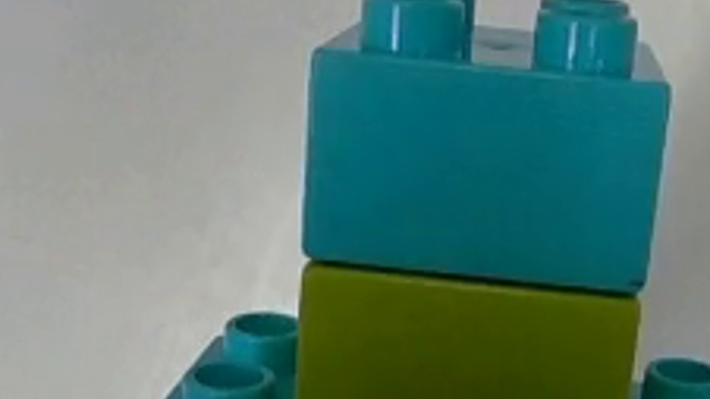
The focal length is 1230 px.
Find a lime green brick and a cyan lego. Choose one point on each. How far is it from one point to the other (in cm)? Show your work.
Lime green brick: pixel (425, 372), depth ≈ 11.4 cm
Cyan lego: pixel (488, 152), depth ≈ 10.8 cm
Gap across the image ≈ 2.0 cm
Depth gap = 11.4 - 10.8 = 0.6 cm
Straight-line distance = √(gap across the image² + depth gap²) = √(2.0² + 0.6²) = 2.1 cm
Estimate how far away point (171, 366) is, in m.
0.249
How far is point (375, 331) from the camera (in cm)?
11.3
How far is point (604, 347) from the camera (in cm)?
11.2
